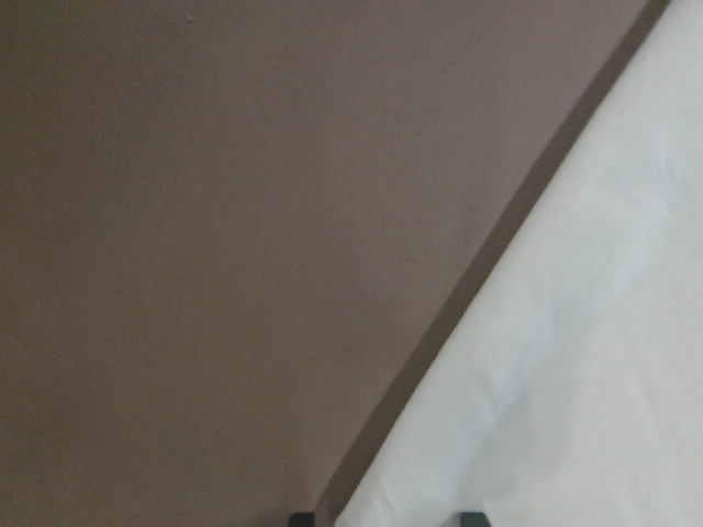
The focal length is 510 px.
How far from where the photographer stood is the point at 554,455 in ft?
0.519

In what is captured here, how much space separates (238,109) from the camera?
16.1 cm

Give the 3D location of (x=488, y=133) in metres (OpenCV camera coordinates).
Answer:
(0.044, -0.043, 0.166)

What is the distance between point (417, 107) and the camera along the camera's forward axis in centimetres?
16.4

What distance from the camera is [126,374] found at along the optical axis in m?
0.155

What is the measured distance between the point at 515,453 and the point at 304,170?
10.9 centimetres

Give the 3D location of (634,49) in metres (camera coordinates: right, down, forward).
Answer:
(0.094, -0.073, 0.170)

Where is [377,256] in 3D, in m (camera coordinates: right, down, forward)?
(0.008, -0.003, 0.162)

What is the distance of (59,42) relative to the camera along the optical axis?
158 millimetres

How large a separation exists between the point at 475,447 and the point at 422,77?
0.385 feet

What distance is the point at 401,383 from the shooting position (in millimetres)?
160

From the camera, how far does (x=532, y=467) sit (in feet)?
0.515

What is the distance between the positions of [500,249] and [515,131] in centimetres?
3.9

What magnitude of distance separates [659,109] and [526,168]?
48 mm

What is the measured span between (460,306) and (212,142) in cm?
9.4

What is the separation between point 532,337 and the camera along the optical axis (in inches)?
6.22

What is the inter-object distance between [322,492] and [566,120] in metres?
0.142

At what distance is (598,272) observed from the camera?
164mm
